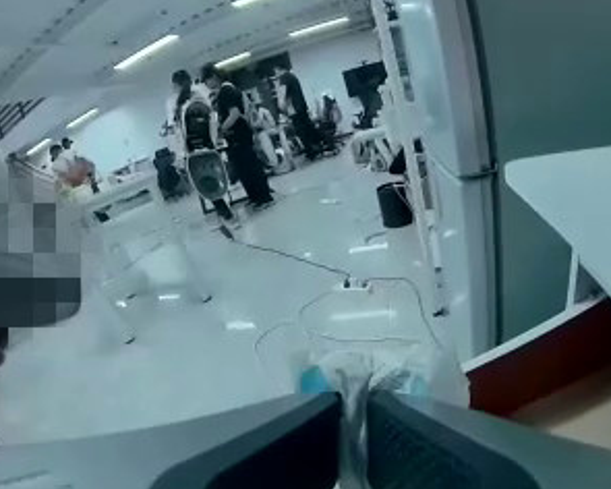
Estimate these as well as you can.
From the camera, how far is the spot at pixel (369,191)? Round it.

around 270 cm

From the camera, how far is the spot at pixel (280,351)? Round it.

around 121 cm

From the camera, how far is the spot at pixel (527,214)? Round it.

around 39 cm

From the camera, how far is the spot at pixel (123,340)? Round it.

around 164 cm

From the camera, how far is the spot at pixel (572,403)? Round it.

around 24 cm

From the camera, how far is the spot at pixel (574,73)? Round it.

around 29 cm

